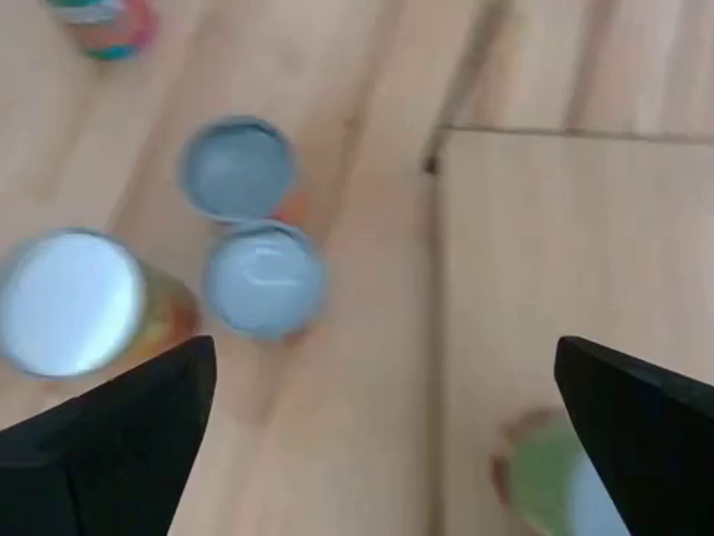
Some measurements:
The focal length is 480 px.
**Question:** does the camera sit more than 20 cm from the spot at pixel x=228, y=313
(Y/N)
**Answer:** Y.

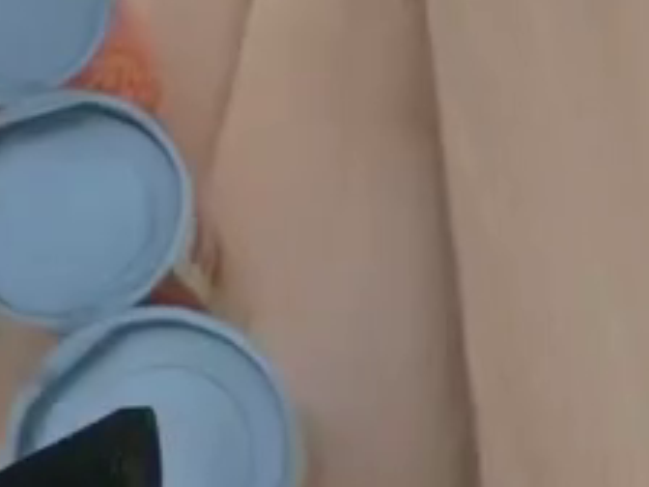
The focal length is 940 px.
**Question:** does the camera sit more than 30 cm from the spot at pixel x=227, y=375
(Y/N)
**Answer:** N.

